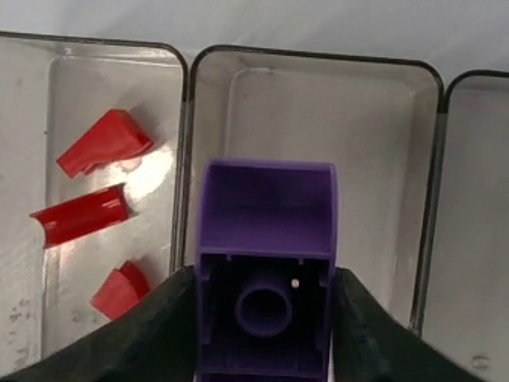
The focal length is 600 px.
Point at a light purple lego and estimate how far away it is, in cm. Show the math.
Pixel: (268, 212)
Edge pixels: (196, 271), (332, 277)
Apparent span = √((332 − 196)² + (277 − 271)²) = 136 px
Real span ≈ 3.2 cm
Distance = focal length × real span ÷ apparent span = 600 × 3.2 ÷ 136 = 14.1 cm
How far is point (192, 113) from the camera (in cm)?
18.9
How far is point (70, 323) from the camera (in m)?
0.268
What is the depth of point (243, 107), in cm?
24.8
